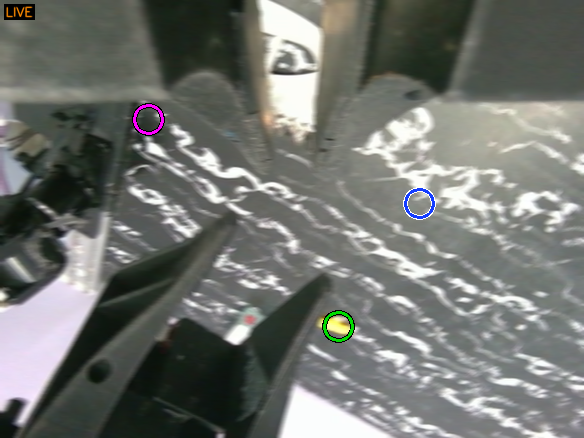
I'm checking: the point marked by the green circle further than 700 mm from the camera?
No.
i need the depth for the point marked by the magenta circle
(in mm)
374
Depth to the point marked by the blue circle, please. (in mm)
344
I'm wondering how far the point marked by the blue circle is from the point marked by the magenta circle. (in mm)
263
